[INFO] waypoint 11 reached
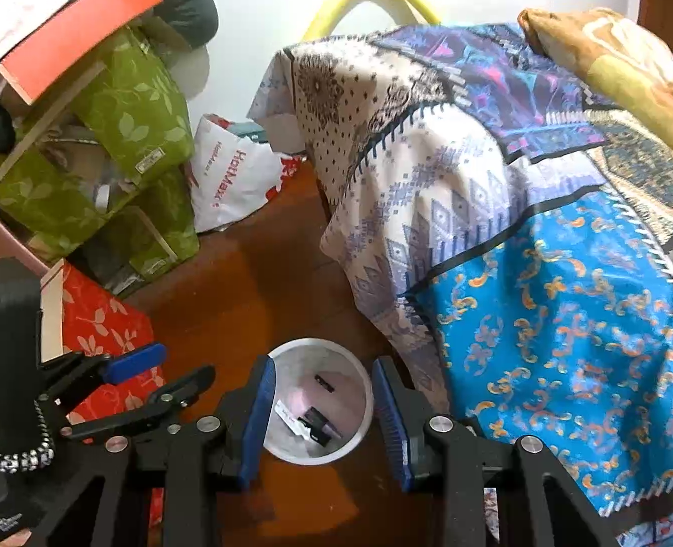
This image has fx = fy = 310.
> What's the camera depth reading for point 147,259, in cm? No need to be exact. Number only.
73
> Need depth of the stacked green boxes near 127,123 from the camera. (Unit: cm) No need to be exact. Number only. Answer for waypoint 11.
39
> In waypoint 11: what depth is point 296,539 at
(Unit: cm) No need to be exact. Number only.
44
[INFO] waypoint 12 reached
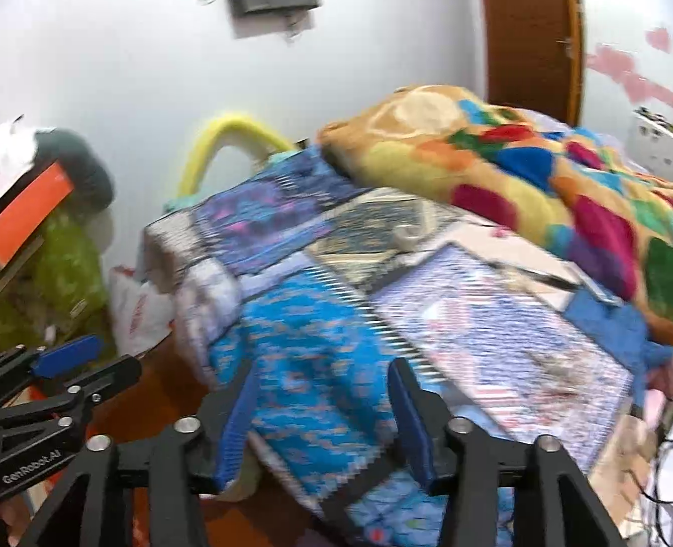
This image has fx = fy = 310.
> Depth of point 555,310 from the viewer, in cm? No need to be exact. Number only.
32
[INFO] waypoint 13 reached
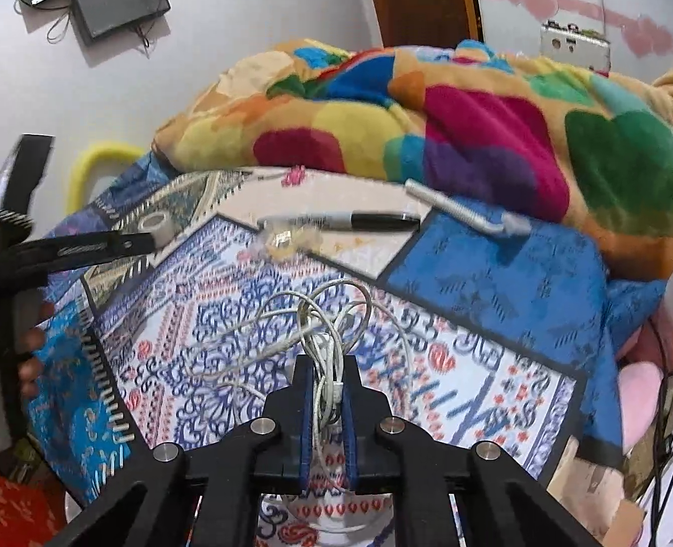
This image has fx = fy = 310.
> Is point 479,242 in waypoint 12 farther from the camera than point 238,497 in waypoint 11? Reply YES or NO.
NO
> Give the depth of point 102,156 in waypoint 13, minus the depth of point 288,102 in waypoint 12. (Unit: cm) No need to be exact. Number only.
-39
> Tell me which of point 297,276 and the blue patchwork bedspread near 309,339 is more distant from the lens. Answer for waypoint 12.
point 297,276
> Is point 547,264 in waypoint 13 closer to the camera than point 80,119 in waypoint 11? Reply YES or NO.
YES
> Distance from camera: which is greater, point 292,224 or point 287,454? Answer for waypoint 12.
point 292,224
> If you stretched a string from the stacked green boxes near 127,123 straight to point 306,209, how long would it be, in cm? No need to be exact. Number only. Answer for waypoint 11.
52
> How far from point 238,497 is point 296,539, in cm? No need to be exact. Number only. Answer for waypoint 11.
15
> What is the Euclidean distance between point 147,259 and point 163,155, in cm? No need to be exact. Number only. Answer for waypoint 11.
37
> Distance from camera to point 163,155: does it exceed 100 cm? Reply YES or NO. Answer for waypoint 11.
NO
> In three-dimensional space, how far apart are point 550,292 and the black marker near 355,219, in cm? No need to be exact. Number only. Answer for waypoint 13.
14
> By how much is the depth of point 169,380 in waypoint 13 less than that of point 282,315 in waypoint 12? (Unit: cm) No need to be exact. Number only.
21
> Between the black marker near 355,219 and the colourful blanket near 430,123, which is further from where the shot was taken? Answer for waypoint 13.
colourful blanket
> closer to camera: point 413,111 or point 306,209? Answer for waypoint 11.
point 413,111
